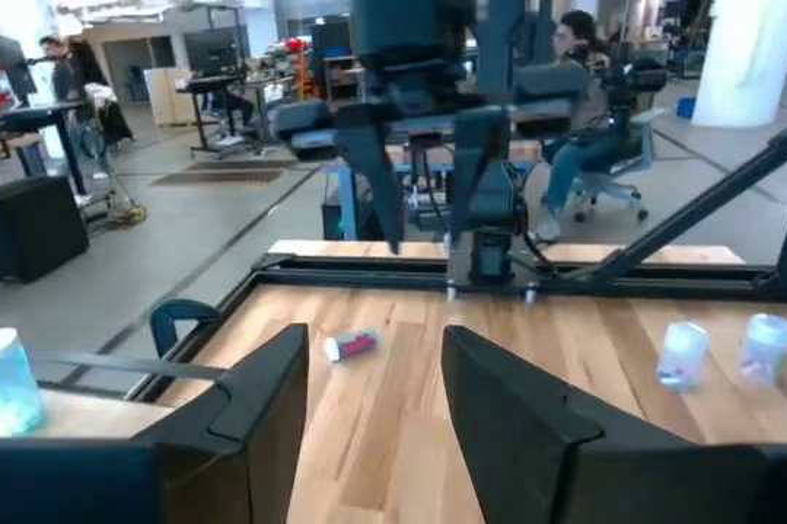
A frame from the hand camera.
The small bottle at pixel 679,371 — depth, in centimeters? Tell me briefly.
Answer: Roughly 46.3 cm.
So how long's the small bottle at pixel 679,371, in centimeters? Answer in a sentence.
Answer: It's 6.8 cm long.
